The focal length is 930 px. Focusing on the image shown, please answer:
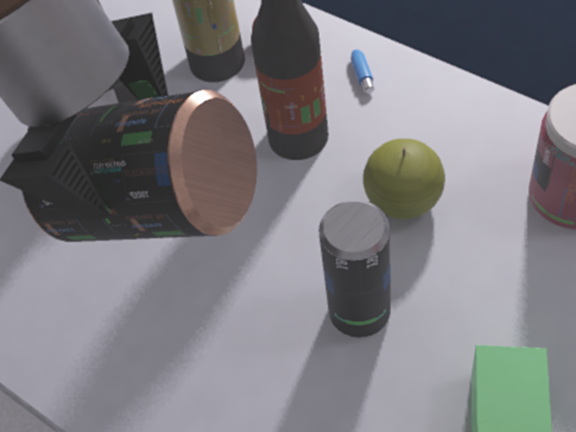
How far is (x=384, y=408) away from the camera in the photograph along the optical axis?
75.3cm

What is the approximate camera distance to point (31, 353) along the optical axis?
0.812 meters

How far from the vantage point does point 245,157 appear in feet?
1.607

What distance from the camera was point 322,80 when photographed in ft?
2.764

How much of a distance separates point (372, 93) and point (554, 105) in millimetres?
222

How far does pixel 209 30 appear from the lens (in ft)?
2.984

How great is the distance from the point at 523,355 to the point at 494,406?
4.8cm

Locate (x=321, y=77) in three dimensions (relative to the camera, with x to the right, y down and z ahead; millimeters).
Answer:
(30, -124, 836)

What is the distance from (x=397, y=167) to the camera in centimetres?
80.5

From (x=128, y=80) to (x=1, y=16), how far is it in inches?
4.41

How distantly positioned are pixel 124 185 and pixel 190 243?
404 mm

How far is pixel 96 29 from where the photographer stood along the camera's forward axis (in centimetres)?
42.9

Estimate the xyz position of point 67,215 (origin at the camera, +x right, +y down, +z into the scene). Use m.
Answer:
(-0.116, 0.000, 0.487)

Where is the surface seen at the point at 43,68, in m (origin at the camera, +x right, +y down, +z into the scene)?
(-0.110, -0.067, 0.417)

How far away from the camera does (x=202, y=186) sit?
456mm

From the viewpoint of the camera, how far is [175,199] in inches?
17.58

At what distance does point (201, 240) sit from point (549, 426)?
1.150 ft
